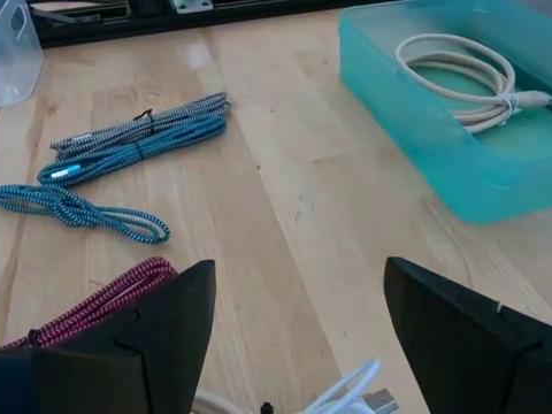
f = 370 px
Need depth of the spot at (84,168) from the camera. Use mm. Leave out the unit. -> 301
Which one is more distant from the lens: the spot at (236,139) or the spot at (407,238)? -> spot at (236,139)
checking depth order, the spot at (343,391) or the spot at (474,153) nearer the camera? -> spot at (343,391)
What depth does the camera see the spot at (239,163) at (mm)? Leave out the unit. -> 321
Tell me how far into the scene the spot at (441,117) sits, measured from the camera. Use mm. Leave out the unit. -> 266
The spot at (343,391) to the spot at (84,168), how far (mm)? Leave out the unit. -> 256
